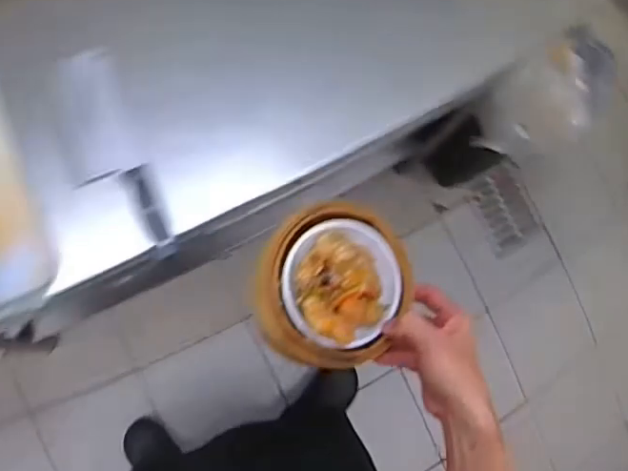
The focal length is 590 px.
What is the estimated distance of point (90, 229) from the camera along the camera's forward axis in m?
0.610

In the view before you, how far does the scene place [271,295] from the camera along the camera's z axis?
496mm

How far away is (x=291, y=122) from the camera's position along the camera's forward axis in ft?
2.435

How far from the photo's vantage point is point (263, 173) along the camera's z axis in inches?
27.22

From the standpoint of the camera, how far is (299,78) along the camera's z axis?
76.2 centimetres

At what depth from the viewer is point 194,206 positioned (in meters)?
0.648

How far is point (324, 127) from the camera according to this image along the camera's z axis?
755 millimetres

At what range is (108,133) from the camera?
0.654 meters

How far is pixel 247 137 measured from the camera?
0.714 meters
